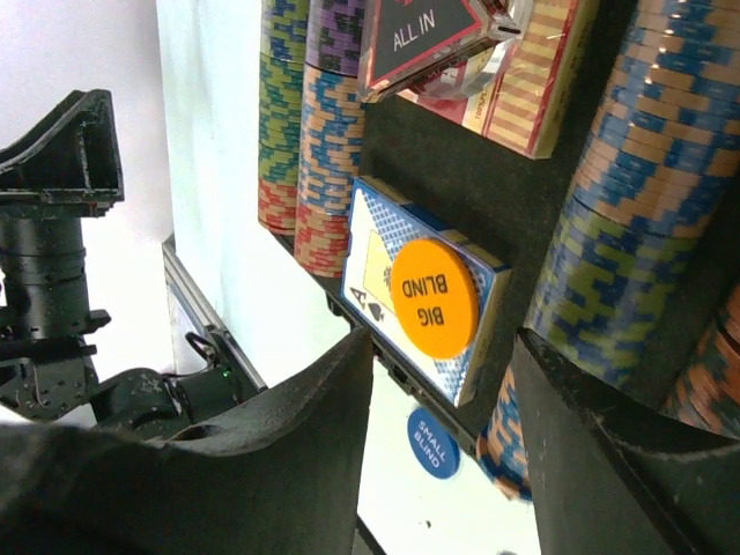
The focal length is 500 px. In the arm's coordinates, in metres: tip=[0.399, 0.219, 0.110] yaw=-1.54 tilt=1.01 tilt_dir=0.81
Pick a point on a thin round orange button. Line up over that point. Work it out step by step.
Thin round orange button: pixel (431, 286)
Going straight down, the gripper lands at: (526, 310)
Gap right in the image ≈ -0.037 m
Gap up in the image ≈ 0.004 m
Image right, in the arm's axes = (cos(yaw), sin(yaw)) = (cos(-1.54), sin(-1.54)) = (0.031, -1.000)
Image up, in the arm's axes = (-sin(yaw), cos(yaw)) = (1.000, 0.031)
Move = gap right × image right + gap up × image up = -0.037 × (0.031, -1.000) + 0.004 × (1.000, 0.031) = (0.003, 0.037) m
Goal = tip + move = (0.399, 0.219) + (0.003, 0.037) = (0.402, 0.256) m
Length of the move = √(0.003² + 0.037²) = 0.037 m
Lined up to begin with (within 0.02 m)? 0.037 ≥ 0.02, so no
